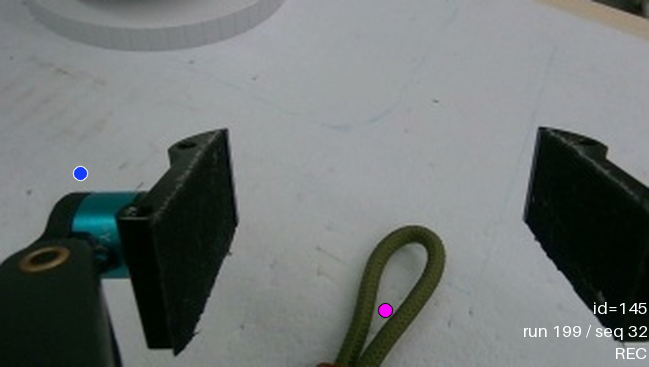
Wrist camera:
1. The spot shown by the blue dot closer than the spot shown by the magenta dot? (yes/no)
no
